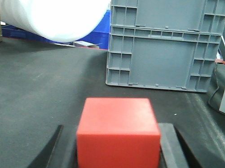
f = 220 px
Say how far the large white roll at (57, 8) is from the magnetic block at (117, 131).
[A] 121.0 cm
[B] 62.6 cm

[A] 121.0 cm

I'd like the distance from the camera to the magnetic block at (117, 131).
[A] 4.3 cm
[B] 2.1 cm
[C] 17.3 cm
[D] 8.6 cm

[D] 8.6 cm

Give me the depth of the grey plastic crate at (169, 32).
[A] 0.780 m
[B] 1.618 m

[A] 0.780 m

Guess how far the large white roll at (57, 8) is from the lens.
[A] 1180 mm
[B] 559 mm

[A] 1180 mm

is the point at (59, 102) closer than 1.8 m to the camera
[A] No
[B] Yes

[B] Yes

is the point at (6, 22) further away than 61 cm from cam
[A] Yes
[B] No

[A] Yes

